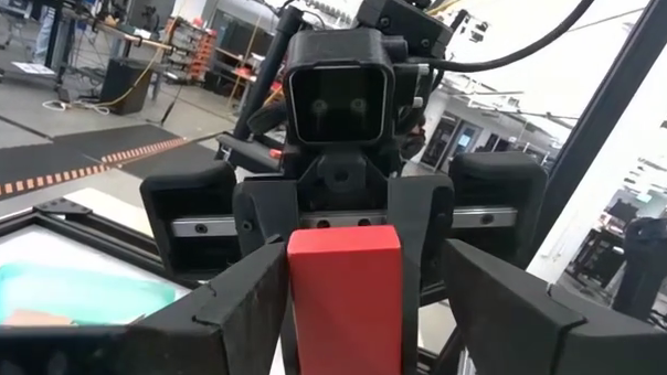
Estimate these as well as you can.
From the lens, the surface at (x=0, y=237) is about fifty-two centimetres away.
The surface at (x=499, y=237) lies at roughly nineteen centimetres from the camera.
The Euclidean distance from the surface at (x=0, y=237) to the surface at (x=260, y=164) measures fifty-six centimetres.
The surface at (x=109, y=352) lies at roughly three centimetres from the camera.
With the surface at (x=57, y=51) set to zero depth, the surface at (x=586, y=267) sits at eighty-four centimetres.
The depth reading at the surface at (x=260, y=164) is ninety-eight centimetres.
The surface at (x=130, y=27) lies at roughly four hundred seventeen centimetres from the camera.
